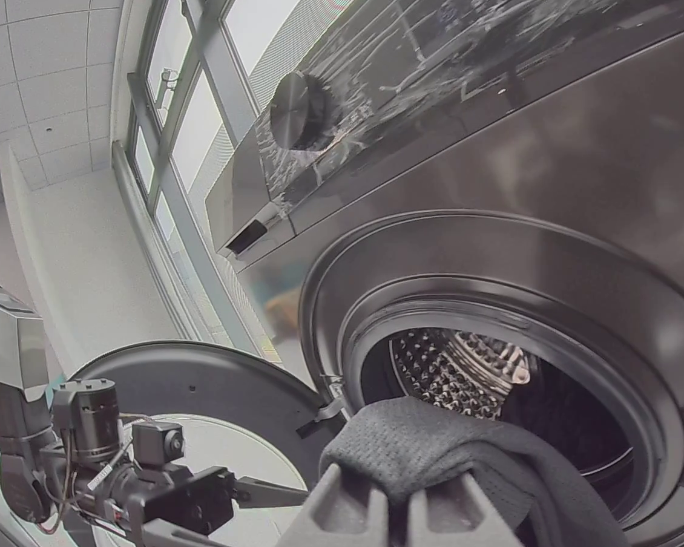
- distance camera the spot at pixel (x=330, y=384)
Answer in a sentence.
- The z-distance from the camera to the spot at pixel (x=330, y=384) is 41 centimetres.
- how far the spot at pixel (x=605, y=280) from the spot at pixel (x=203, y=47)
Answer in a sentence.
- The spot at pixel (x=605, y=280) and the spot at pixel (x=203, y=47) are 179 centimetres apart.
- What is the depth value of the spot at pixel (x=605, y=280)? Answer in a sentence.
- The camera sees the spot at pixel (x=605, y=280) at a depth of 13 centimetres.
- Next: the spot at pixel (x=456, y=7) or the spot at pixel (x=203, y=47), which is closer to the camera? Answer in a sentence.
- Of the spot at pixel (x=456, y=7) and the spot at pixel (x=203, y=47), the shallower in depth is the spot at pixel (x=456, y=7).
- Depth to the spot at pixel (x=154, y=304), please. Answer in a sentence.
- The spot at pixel (x=154, y=304) appears at a camera distance of 347 centimetres.
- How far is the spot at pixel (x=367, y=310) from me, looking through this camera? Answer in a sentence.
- The picture puts the spot at pixel (x=367, y=310) at a depth of 28 centimetres.
